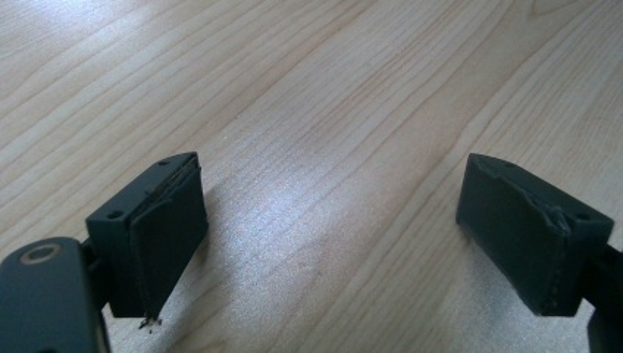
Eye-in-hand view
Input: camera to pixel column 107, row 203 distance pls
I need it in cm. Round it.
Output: 7
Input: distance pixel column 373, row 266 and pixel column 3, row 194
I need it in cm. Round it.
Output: 12
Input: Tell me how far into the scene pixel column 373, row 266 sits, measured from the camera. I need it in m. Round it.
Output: 0.10
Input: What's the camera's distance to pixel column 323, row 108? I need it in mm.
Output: 122
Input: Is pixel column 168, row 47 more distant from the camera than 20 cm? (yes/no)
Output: no
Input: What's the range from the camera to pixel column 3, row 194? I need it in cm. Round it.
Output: 10
